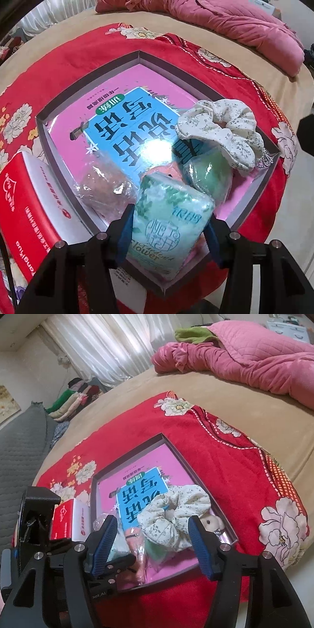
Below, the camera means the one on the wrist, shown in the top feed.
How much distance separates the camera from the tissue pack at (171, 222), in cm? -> 8.6cm.
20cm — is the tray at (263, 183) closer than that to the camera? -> Yes.
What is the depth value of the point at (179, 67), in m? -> 0.242m.
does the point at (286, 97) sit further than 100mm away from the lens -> Yes.
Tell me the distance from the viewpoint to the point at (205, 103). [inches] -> 6.2in.
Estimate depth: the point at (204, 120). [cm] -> 13.5cm.
